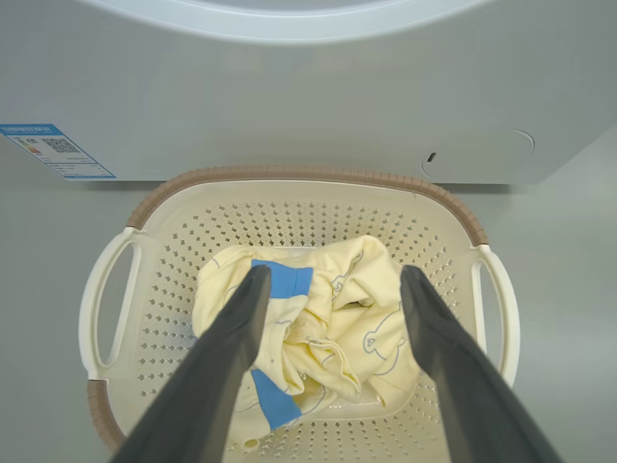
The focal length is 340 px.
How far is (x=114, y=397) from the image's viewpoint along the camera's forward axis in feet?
0.799

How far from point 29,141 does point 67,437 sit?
0.296 metres

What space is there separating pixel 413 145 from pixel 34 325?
44.9 cm

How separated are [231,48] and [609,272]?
1.576 ft

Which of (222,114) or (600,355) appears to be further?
(600,355)

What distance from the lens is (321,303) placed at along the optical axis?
0.307 meters

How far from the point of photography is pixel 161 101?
0.897 ft

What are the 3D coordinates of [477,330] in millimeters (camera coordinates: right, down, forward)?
(123, 72, 239)

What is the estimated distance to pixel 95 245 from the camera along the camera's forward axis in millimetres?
415

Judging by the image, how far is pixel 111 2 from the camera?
198mm

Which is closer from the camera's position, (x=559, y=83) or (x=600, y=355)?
(x=559, y=83)

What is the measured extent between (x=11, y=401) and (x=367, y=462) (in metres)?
0.372

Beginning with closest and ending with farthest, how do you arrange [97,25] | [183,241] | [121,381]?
[97,25], [121,381], [183,241]

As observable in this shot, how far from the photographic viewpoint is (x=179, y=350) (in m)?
0.333

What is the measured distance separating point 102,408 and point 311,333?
0.510 ft

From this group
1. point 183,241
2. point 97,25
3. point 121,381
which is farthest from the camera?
point 183,241

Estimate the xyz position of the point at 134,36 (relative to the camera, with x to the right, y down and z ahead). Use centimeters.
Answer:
(-10.9, -12.2, 21.5)

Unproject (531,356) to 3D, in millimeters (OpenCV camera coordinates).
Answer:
(246, 139, 355)

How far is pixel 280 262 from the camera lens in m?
0.327

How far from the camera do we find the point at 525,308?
1.220 ft

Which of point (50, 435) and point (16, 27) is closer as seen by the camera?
point (16, 27)

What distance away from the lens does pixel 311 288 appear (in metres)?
0.306

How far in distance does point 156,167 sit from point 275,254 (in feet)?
0.543
